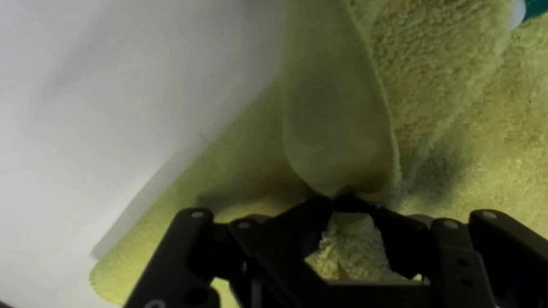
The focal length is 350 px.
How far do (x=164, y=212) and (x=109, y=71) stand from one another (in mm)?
64

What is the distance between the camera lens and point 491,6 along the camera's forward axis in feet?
0.39

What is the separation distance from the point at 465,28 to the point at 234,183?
0.10 m

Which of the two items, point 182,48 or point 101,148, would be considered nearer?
point 182,48

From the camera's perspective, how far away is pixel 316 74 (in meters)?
0.13

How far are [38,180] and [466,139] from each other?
19.2 centimetres

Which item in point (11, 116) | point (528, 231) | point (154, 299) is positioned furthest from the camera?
point (11, 116)

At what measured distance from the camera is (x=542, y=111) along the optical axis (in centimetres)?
13.7

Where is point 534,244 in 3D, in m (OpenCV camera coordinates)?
(0.082, 0.028, 0.112)

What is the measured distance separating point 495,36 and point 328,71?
0.06 m

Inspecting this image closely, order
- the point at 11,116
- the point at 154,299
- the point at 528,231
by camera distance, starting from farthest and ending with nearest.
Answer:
1. the point at 11,116
2. the point at 528,231
3. the point at 154,299

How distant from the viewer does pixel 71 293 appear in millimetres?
199

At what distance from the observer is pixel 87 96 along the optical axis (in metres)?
0.14

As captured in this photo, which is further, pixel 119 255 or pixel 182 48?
pixel 119 255

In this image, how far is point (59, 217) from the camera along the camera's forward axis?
0.572ft

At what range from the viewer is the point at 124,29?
133 mm

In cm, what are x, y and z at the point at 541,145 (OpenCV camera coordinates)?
(10.5, -0.3, 14.1)

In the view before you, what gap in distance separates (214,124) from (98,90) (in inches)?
1.98

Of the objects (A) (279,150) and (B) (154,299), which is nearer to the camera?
(B) (154,299)

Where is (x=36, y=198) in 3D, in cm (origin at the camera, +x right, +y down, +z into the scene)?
(-11.8, 2.2, 17.0)

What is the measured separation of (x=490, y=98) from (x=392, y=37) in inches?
1.81

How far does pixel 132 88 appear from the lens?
0.14 meters

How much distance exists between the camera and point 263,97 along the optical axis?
13.9 centimetres
